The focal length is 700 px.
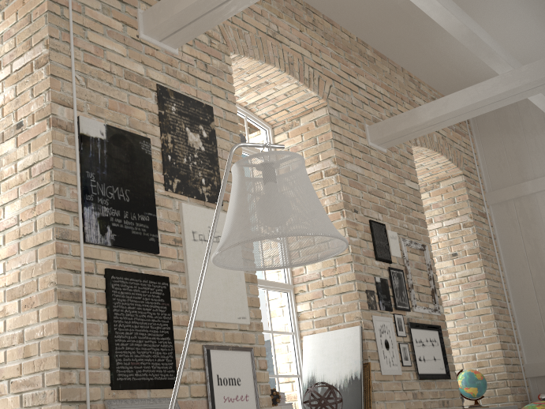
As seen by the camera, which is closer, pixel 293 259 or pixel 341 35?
pixel 293 259

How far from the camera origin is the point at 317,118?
22.4ft

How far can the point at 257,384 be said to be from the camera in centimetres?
478

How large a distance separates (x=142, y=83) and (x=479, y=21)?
4585mm

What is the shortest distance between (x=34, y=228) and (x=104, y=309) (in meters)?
0.60

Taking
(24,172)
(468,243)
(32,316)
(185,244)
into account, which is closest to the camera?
(32,316)

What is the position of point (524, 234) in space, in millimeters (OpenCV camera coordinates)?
(3189, 392, 9420)

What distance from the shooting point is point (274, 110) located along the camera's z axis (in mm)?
6881

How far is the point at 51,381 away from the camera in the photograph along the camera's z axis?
351 cm

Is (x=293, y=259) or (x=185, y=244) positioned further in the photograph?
(x=185, y=244)

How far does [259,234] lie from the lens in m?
2.13

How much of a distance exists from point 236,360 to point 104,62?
2119mm

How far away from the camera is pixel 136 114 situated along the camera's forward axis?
452 centimetres

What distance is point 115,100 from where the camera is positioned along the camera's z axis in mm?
4399

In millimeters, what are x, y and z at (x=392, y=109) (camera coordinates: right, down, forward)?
(1308, -1049, 8015)

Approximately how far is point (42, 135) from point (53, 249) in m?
0.71

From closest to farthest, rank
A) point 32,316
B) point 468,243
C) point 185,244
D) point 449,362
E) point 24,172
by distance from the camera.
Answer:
1. point 32,316
2. point 24,172
3. point 185,244
4. point 449,362
5. point 468,243

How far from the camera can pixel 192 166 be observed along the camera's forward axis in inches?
190

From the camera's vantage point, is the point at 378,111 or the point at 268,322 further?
the point at 378,111

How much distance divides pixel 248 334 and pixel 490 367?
4.80m

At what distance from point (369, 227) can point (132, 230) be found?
3.12 metres

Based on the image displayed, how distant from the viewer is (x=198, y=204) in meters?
4.79

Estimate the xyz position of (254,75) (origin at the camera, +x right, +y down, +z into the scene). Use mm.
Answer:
(-166, -1138, 6254)
